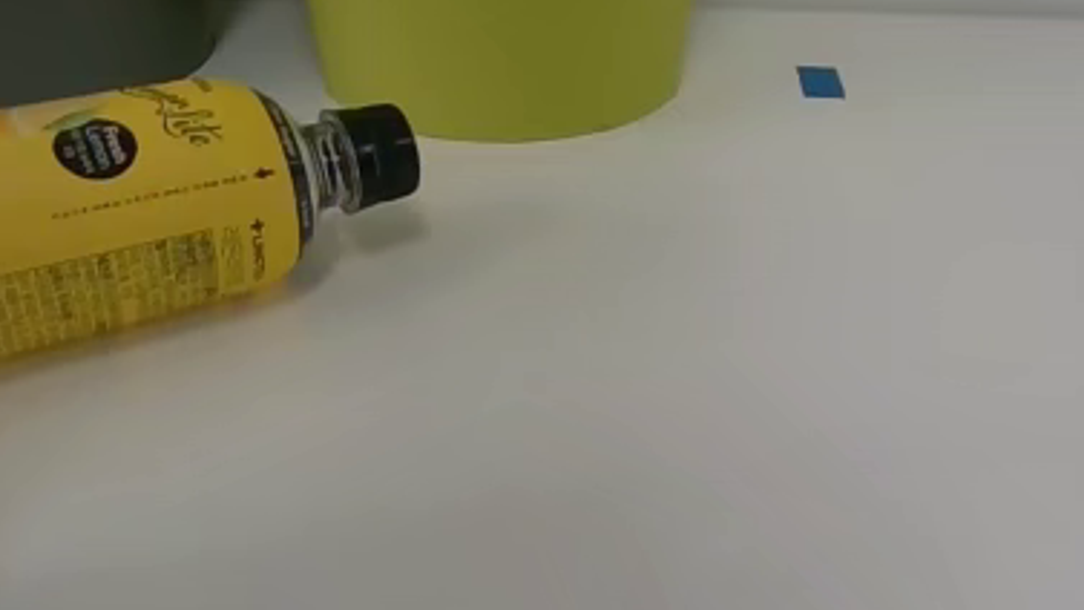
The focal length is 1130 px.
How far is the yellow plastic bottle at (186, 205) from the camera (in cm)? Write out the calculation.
Physical size ≈ 6.3 cm
Edge pixels: (167, 85), (203, 309)
Size in pixels = sqrt((203 - 167)^2 + (309 - 85)^2) = 227 px
Depth = focal length * physical size / size in pixels = 1130 * 6.3 / 227 = 31.4 cm
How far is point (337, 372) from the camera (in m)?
0.31
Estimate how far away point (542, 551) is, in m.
0.26
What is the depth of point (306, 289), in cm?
34.8
